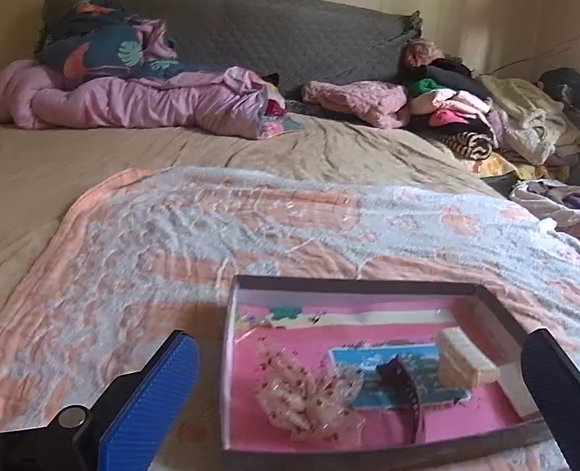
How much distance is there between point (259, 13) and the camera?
1.86 metres

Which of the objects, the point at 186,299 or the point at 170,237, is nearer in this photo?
the point at 186,299

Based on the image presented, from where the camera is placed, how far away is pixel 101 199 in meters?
0.66

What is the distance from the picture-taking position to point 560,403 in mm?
72

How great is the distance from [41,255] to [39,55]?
4.188ft

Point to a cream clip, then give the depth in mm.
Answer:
[465, 364], 316 mm

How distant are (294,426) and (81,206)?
53.4 cm

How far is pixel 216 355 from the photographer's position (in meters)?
0.36

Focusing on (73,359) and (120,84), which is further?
(120,84)

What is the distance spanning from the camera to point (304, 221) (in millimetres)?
667

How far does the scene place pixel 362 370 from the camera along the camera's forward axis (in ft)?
1.15

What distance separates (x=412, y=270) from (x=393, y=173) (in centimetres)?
55.7

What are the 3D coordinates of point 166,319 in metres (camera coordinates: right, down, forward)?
(-0.130, 0.086, 0.395)

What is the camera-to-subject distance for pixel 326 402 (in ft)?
0.92

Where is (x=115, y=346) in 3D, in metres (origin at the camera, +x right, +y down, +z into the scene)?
(-0.170, 0.105, 0.347)

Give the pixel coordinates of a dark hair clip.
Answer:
(407, 390)

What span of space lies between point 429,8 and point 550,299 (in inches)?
86.68

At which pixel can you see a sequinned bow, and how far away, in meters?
[303, 393], 0.291 meters

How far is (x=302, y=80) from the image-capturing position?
6.438 feet

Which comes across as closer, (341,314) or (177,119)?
(341,314)

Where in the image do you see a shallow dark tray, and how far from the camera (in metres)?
(378, 451), 0.231 metres
